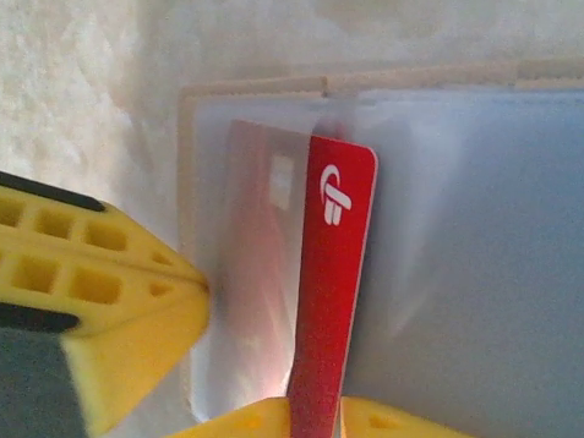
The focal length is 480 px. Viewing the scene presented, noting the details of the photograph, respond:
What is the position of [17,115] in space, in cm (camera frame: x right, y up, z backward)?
(-18.5, 7.0, -33.4)

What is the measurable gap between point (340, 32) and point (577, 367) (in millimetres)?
81

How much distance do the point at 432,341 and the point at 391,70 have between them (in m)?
0.055

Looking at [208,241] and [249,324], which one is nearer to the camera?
[249,324]

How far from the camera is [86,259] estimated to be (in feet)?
0.365

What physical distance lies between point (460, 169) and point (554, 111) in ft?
0.059

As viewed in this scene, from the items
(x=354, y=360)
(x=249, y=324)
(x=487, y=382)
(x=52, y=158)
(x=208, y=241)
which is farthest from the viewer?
(x=52, y=158)

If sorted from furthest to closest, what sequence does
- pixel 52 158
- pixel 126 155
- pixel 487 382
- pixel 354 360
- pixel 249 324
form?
1. pixel 52 158
2. pixel 126 155
3. pixel 249 324
4. pixel 354 360
5. pixel 487 382

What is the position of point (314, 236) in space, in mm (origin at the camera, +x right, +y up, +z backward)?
(5, -4, -106)

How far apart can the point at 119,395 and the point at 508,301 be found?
0.084 metres

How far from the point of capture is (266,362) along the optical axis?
12.6 cm

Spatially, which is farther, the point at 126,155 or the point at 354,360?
the point at 126,155

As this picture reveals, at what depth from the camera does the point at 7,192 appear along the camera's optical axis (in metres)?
0.119

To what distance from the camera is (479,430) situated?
0.086m

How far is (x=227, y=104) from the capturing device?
0.143m

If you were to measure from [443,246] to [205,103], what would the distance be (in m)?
0.093

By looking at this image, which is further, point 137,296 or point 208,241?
point 208,241

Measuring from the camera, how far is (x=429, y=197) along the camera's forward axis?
9.2cm

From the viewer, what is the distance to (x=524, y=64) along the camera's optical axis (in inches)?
3.04

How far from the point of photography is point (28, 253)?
105mm

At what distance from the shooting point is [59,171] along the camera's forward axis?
272mm

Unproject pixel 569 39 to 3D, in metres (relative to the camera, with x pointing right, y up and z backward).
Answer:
(0.042, 0.027, -0.072)

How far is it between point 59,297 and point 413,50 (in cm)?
8.6
